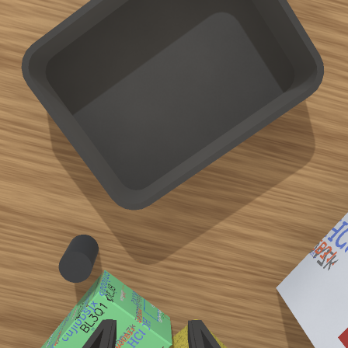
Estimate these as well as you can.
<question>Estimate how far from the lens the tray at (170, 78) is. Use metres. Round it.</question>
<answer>Roughly 0.23 metres</answer>
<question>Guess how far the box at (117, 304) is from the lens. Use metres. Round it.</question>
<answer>Roughly 0.22 metres</answer>
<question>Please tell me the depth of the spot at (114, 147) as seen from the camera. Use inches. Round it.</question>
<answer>Roughly 9 inches</answer>
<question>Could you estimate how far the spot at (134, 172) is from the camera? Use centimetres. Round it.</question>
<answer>Roughly 23 centimetres</answer>
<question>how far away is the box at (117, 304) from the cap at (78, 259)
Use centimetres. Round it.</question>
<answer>Roughly 3 centimetres</answer>
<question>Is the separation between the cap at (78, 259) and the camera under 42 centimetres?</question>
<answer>Yes</answer>
